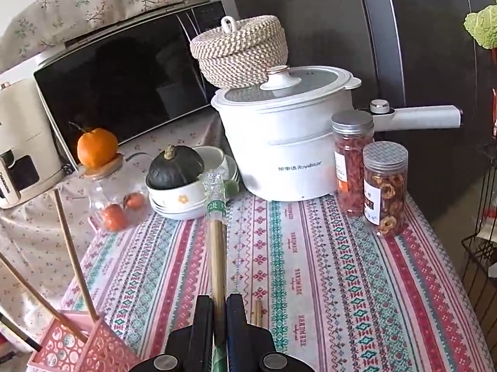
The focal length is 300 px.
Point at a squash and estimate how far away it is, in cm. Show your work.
Pixel: (176, 167)
Endpoints: (149, 167), (204, 167)
Span in the image = 204 - 149 = 55 px
True span ≈ 9.4 cm
Distance = focal length * true span / span in the image = 300 * 9.4 / 55 = 51.3 cm
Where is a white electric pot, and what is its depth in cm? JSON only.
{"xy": [277, 122], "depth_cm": 37.5}
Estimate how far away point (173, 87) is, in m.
0.61
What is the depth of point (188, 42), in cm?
56.3
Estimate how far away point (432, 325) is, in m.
0.24
